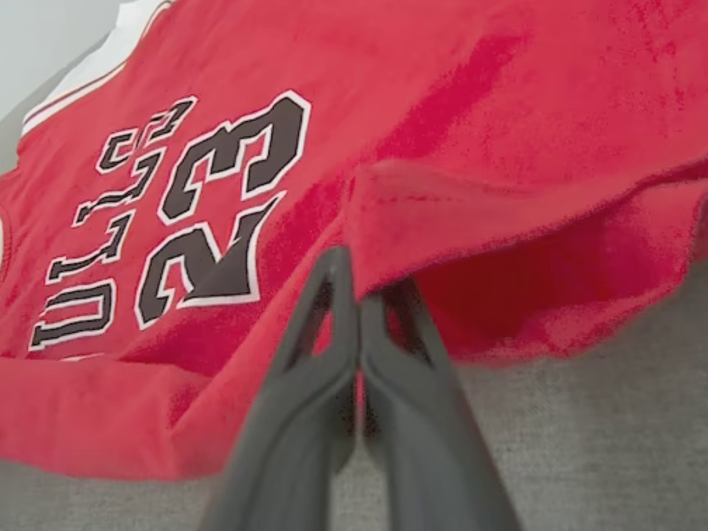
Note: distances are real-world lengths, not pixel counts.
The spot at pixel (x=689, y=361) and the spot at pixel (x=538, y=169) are 5.4 centimetres apart.
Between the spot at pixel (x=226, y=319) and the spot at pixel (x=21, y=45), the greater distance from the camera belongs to the spot at pixel (x=21, y=45).
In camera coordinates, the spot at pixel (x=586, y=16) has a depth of 17.2 centimetres.
